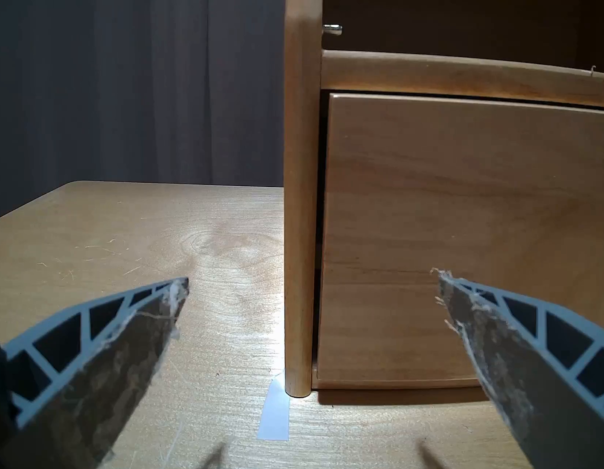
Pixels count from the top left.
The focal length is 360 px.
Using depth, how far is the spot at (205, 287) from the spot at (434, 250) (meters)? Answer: 0.193 meters.
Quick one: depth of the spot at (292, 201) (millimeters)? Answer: 145 millimeters.
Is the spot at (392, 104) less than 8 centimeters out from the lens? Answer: No.
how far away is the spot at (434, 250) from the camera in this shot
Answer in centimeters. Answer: 14.8 centimeters.
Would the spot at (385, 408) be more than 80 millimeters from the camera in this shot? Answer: Yes.
